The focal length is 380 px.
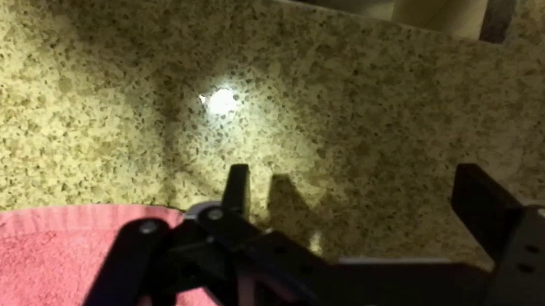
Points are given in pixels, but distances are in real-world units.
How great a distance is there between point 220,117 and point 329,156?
0.200 feet

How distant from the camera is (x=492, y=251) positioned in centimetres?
13.2

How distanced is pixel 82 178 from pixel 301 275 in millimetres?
166

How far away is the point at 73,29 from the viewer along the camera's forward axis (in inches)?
8.18

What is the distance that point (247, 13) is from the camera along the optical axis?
0.649 feet

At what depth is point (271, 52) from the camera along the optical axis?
19.7cm

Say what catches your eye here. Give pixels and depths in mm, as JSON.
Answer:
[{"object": "cloth", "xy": [34, 276], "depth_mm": 205}]

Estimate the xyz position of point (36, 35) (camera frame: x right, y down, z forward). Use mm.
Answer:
(-129, -65, 210)

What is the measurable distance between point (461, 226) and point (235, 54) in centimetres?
14.5

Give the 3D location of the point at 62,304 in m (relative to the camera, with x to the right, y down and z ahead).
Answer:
(-0.111, 0.080, 0.206)

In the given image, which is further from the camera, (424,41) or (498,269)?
(424,41)

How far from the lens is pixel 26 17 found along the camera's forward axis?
210mm

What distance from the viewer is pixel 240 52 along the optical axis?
19.8 cm

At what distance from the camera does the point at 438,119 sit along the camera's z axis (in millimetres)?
189

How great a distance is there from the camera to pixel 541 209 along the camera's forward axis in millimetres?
118

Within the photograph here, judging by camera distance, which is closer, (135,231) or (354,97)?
(135,231)

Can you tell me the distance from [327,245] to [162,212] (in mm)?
86

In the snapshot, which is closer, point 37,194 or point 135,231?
point 135,231
